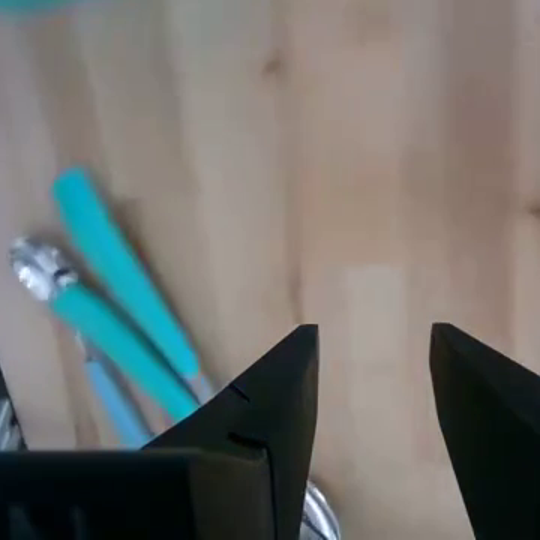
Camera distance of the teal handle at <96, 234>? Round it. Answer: 9 inches
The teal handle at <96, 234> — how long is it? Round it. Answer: 4 inches
